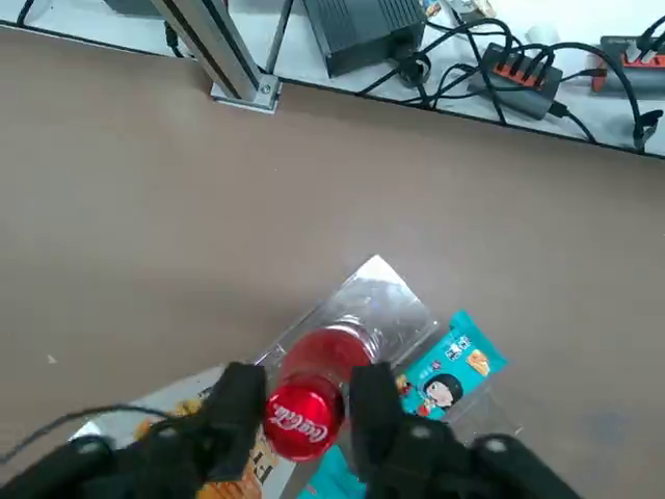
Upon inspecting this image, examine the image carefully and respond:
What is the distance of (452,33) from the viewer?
47.9 centimetres

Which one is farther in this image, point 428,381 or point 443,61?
point 443,61

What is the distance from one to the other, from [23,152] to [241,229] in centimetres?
32.5

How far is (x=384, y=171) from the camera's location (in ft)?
1.59

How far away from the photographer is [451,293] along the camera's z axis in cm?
46.2

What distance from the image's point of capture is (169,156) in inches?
20.22

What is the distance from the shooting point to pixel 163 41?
531 mm

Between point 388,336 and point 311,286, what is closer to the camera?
point 388,336

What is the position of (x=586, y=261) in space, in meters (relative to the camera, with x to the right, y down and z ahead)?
(0.284, 0.009, 0.452)

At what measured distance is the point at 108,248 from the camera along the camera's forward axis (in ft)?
1.67

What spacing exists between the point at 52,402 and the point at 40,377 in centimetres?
3.6

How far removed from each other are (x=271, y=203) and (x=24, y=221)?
334 millimetres

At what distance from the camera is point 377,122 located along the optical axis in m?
0.49

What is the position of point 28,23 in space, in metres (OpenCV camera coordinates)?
(-0.427, -0.320, 0.556)

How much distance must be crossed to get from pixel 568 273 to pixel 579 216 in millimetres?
67

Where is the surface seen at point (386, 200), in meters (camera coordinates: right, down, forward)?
(0.060, -0.064, 0.481)

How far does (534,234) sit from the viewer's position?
46.1 cm

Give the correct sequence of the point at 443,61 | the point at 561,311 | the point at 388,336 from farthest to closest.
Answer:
the point at 443,61, the point at 561,311, the point at 388,336

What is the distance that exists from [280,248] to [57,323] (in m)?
0.30

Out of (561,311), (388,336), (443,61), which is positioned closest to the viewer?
(388,336)

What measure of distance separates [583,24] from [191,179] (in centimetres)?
51.9

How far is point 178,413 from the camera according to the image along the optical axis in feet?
0.74

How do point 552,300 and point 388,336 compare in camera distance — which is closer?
point 388,336
